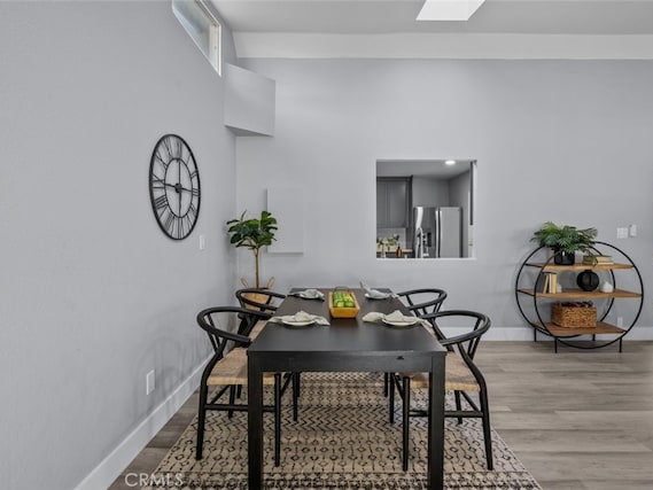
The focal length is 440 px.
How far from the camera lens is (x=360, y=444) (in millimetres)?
2431

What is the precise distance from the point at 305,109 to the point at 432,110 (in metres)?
1.37

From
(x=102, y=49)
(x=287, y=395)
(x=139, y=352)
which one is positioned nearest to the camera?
(x=102, y=49)

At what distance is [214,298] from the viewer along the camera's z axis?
393cm

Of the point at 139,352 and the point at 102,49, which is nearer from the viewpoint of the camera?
the point at 102,49

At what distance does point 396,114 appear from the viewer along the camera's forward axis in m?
4.69

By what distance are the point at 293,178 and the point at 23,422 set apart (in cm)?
355

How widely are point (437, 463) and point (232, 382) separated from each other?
106cm

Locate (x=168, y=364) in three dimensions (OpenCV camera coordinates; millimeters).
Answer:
(-1032, 779, 2875)

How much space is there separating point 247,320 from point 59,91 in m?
2.15

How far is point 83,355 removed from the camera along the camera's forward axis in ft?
6.16

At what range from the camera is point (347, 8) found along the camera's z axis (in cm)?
409

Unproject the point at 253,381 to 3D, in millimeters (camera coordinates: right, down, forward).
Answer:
(-308, 575, 1842)

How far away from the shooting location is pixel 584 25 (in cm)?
435

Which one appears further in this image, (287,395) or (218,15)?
(218,15)

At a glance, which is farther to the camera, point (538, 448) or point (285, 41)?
point (285, 41)

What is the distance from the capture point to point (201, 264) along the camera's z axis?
3.56 meters

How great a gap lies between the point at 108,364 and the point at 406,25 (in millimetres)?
4081

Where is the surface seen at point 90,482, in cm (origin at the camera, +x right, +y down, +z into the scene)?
(-103, 104, 194)

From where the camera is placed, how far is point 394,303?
2954 mm

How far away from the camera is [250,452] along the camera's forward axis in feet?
6.18

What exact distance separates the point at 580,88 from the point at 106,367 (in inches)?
201

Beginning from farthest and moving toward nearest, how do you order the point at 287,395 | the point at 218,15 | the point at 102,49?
the point at 218,15
the point at 287,395
the point at 102,49
